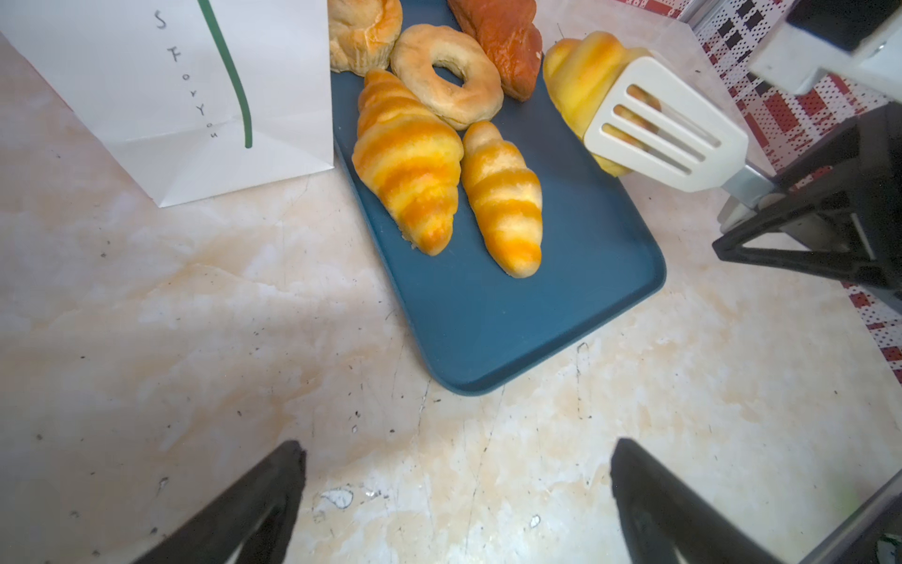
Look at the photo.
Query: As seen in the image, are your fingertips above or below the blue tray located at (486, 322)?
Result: below
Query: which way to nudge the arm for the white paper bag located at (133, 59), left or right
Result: left
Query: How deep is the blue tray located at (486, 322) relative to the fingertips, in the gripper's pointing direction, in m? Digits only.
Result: 0.141
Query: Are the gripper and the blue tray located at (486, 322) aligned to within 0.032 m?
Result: no
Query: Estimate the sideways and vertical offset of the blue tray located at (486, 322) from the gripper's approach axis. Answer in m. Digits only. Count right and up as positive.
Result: 0.025, -0.049
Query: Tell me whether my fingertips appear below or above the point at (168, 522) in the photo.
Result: above
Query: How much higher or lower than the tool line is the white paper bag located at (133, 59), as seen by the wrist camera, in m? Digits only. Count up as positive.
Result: 0.104
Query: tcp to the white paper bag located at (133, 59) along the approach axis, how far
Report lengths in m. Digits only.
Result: 0.090
